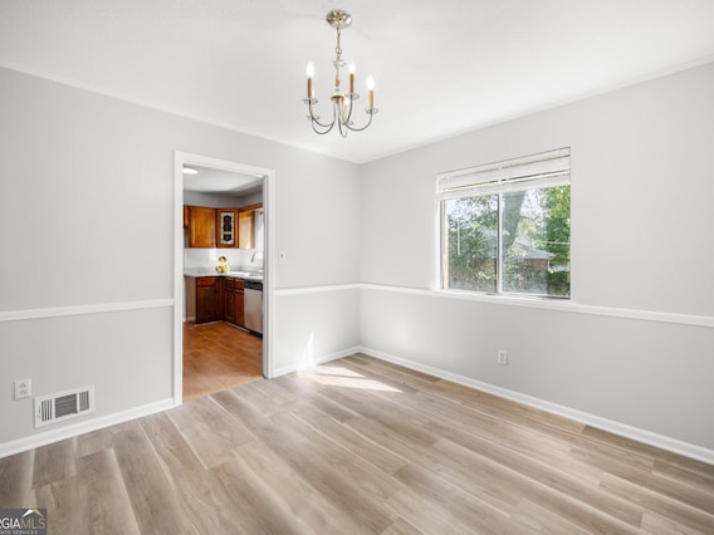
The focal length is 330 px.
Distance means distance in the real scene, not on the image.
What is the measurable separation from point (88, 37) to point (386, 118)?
2121 mm

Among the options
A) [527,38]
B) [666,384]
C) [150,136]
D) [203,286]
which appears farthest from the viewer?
[203,286]

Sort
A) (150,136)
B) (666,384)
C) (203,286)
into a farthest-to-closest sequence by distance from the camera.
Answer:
(203,286) > (150,136) > (666,384)

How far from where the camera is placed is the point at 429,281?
12.3 feet

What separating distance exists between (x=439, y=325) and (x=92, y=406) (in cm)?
312

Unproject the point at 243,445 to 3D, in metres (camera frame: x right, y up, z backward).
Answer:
(-0.81, -1.27, -2.43)

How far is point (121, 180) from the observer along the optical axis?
273cm

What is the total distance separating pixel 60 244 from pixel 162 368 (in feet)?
4.05

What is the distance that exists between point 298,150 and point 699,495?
4.26 m

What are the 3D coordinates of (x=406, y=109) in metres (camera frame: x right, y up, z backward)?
(0.44, 1.37, -2.89)

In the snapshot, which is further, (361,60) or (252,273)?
(252,273)

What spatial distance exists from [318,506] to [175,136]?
3.05m

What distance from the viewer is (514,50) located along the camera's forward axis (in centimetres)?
202

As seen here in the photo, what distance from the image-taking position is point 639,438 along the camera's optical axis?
2.36 m

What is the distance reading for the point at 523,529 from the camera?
64.4 inches

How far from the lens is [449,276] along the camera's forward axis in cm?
370

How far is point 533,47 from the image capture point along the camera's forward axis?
1.98 meters

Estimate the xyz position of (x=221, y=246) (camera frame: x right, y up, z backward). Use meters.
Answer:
(-2.68, 0.42, -6.79)

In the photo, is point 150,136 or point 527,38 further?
point 150,136

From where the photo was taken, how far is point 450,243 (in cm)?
367

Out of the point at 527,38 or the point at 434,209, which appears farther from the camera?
the point at 434,209

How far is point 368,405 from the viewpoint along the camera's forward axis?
9.88ft

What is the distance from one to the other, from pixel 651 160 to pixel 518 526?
2516 millimetres
